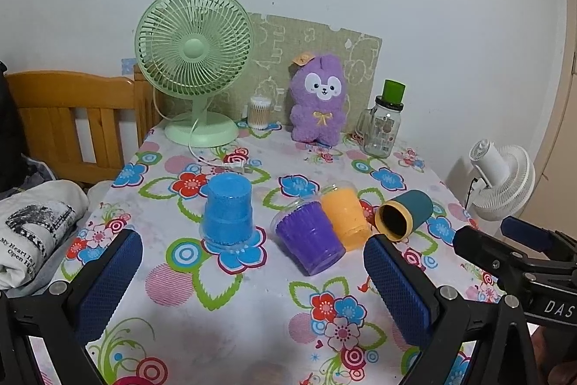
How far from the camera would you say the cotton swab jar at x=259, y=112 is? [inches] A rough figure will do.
26 inches

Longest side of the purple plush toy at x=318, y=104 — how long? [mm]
217 millimeters

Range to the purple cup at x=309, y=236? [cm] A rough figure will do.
30 centimeters

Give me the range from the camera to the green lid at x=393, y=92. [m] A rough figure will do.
0.55 meters

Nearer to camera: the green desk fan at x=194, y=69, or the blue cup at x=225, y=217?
the blue cup

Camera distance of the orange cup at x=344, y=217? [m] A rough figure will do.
0.33 meters

